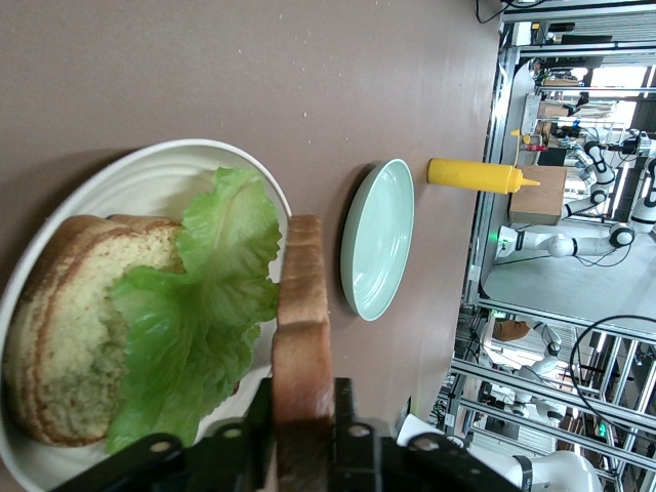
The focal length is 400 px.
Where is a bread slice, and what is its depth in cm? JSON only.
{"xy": [63, 363], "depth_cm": 16.4}
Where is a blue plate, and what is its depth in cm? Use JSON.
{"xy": [381, 214], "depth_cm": 52.0}
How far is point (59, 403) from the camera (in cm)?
16.5
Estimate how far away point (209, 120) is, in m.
0.241
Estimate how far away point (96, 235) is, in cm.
17.3
